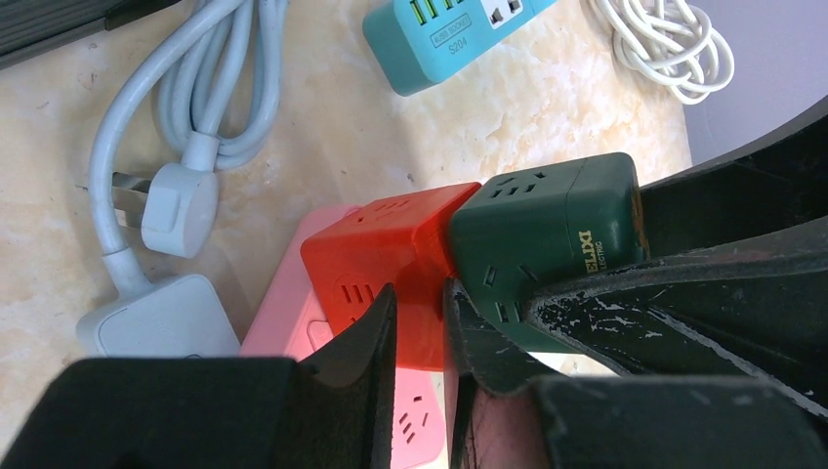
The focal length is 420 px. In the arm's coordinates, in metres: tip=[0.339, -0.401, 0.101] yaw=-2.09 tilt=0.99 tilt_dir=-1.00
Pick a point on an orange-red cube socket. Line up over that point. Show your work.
Orange-red cube socket: pixel (384, 246)
Spot straight below the gripper: (421, 289)
Offset right in the image ≈ -0.011 m
Offset up in the image ≈ 0.015 m
Image right, in the arm's axes = (cos(yaw), sin(yaw)) = (cos(-2.09), sin(-2.09)) = (-0.496, -0.868)
Image up, in the arm's axes = (-sin(yaw), cos(yaw)) = (0.868, -0.496)
Move = offset right * image right + offset up * image up = -0.011 * (-0.496, -0.868) + 0.015 * (0.868, -0.496) = (0.018, 0.002) m
Target = tip + move = (0.339, -0.401) + (0.018, 0.002) = (0.357, -0.399) m
Distance to move = sqrt(0.018^2 + 0.002^2) = 0.018 m
Lined up already (within 0.02 m)? 0.018 < 0.02, so yes
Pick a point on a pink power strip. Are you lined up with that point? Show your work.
Pink power strip: pixel (288, 332)
Spot straight below the gripper: (421, 289)
Offset right in the image ≈ -0.033 m
Offset up in the image ≈ -0.021 m
Image right, in the arm's axes = (cos(yaw), sin(yaw)) = (cos(-2.09), sin(-2.09)) = (-0.496, -0.868)
Image up, in the arm's axes = (-sin(yaw), cos(yaw)) = (0.868, -0.496)
Move = offset right * image right + offset up * image up = -0.033 * (-0.496, -0.868) + (-0.021) * (0.868, -0.496) = (-0.002, 0.039) m
Target = tip + move = (0.339, -0.401) + (-0.002, 0.039) = (0.337, -0.362) m
Distance to move = sqrt((-0.002)^2 + 0.039^2) = 0.039 m
Lined up (within 0.02 m)? 0.039 >= 0.02, so no
